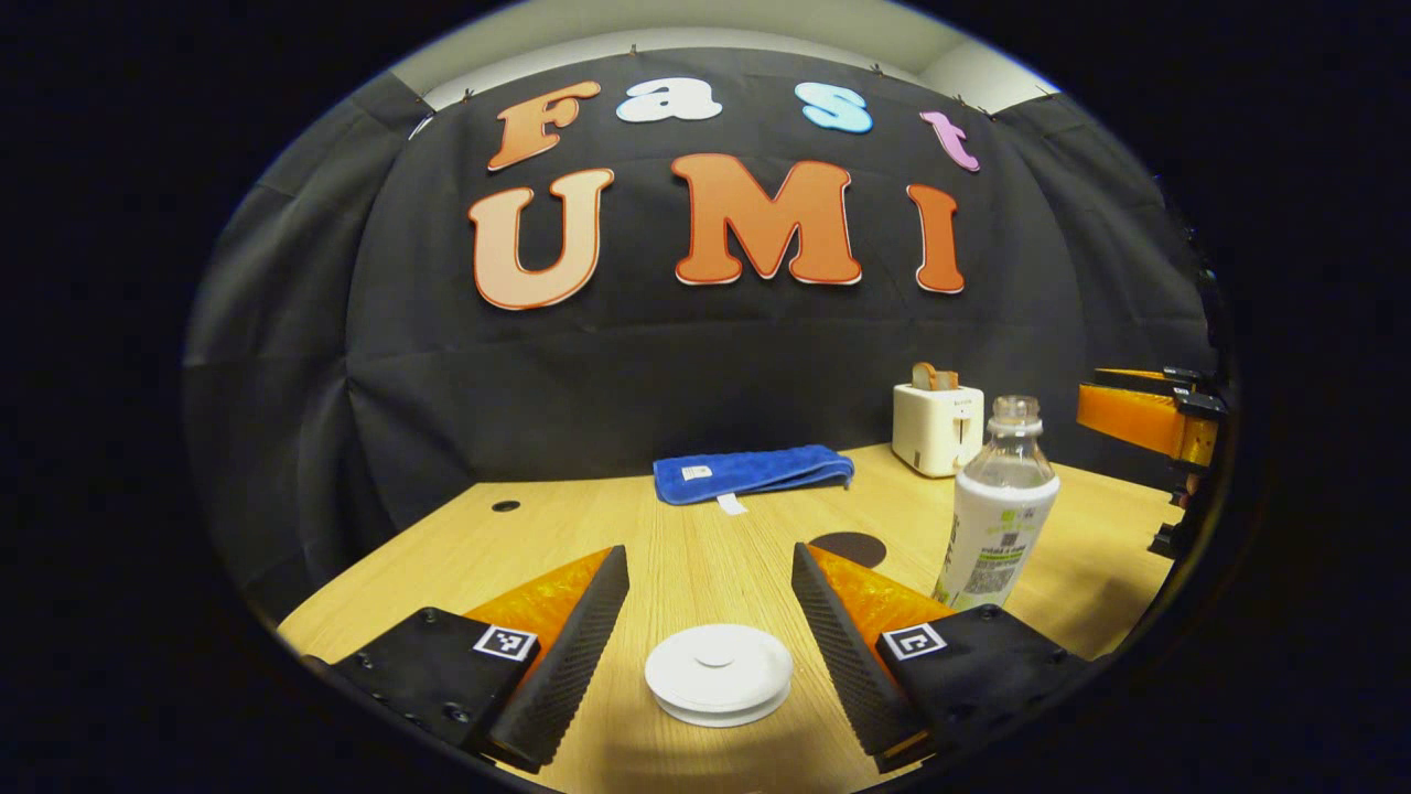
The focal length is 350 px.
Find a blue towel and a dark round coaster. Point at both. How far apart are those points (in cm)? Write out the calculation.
Blue towel: at (698, 478), depth ≈ 59.9 cm
Dark round coaster: at (854, 547), depth ≈ 36.9 cm
Offset in the image plane ≈ 20.2 cm
Depth offset = 59.9 − 36.9 = 23.0 cm
Distance = √(offset in the image plane² + depth offset²) = √(20.2² + 23.0²) = 30.6 cm
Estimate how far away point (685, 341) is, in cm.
63.1
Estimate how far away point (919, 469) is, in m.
0.538
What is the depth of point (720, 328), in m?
0.629
